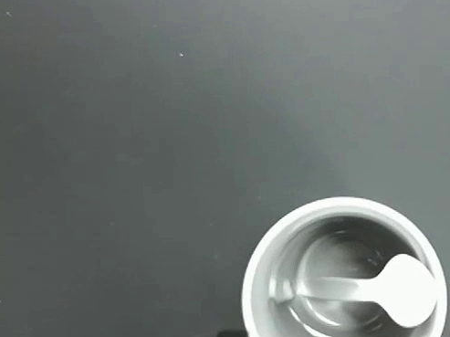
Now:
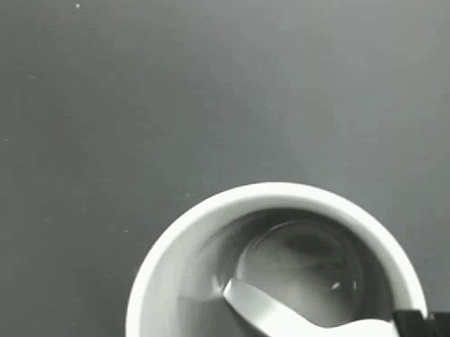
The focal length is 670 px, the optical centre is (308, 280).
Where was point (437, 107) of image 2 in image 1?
[446, 130]
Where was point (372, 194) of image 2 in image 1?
[397, 197]
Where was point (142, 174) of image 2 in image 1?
[221, 184]
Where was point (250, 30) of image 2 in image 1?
[303, 74]
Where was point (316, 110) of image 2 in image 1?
[353, 133]
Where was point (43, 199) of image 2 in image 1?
[144, 203]
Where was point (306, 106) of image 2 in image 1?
[346, 131]
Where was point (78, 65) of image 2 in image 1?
[173, 102]
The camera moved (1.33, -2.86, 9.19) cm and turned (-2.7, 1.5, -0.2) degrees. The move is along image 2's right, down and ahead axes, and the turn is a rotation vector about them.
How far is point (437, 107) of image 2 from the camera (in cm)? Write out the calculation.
Match in image 1: (446, 130)
Lens distortion: small
Corrected for the turn = (446, 130) rotated by (2.7, -1.5, 0.2) degrees = (430, 98)
Disparity in y = 98 − 107 = -9 px, too small to triangulate
Depth by eye ≈ 30.0 cm
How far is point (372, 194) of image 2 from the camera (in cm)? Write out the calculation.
Match in image 1: (397, 197)
Lens distortion: small
Corrected for the turn = (397, 197) rotated by (2.7, -1.5, 0.2) degrees = (380, 165)
Disparity in y = 165 − 194 = -29 px
Pixels from centre = 165 − 280 = -115 px
Depth = (focal length × move down − pixels from centre × move ahead) / disparity = (670 × (-2.86) − (-115) × 9.19) / (-29) = (-1916.2 − (-1056.85)) / (-29) = -859.35 / (-29) = 29.6 cm
